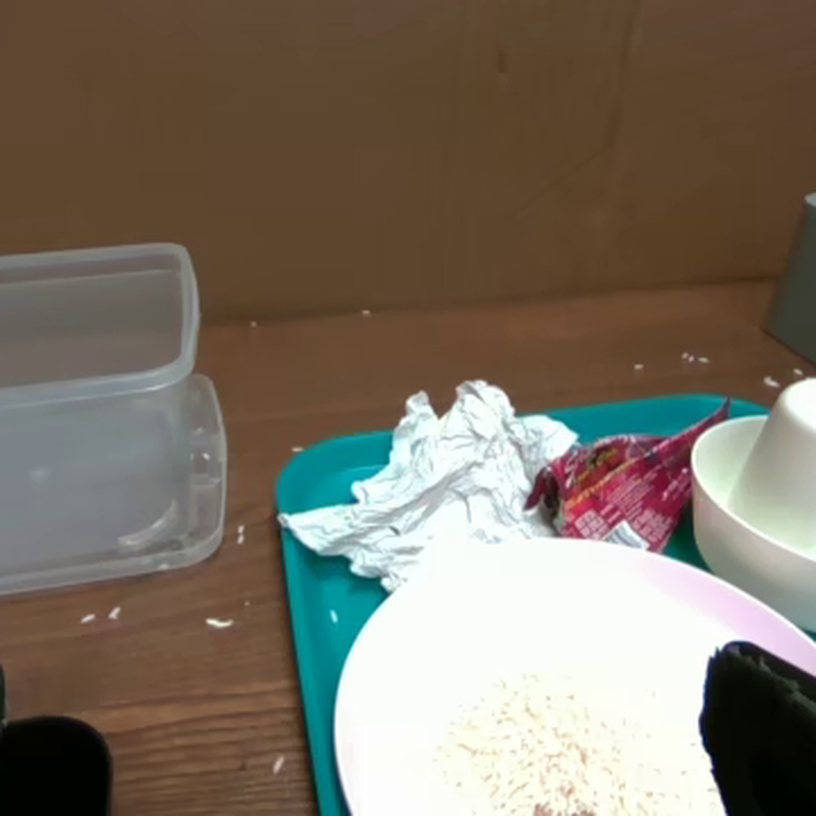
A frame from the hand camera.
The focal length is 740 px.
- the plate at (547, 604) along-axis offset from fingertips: 18.3 centimetres
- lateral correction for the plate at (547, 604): right
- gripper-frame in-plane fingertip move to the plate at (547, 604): right: 8.5 centimetres / down: 14.7 centimetres
